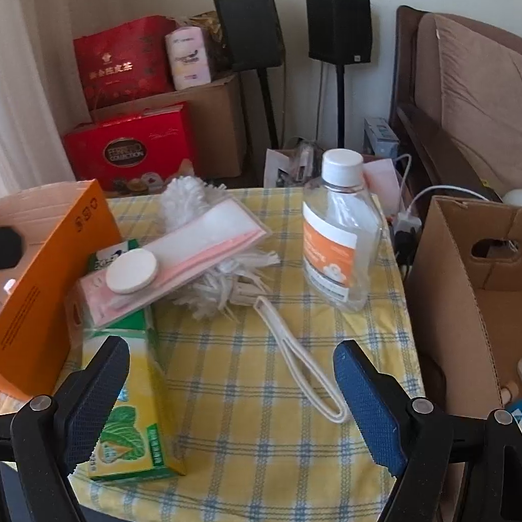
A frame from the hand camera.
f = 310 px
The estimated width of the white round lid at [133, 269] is 4.9 cm.
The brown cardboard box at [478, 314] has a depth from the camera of 16.5 cm.
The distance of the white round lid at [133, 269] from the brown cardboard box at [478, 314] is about 27.4 cm.
